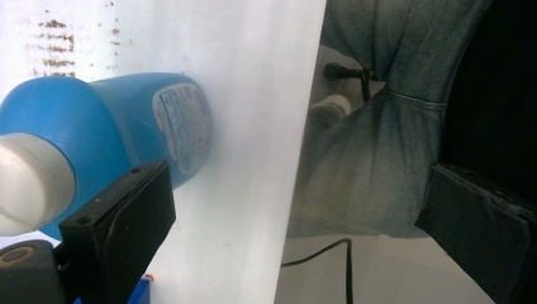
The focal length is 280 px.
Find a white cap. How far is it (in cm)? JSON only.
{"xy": [29, 183], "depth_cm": 8.3}
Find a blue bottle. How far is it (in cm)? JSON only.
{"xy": [146, 120], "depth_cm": 12.5}
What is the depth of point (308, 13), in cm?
24.0
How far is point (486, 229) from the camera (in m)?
0.07
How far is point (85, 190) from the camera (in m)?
0.10
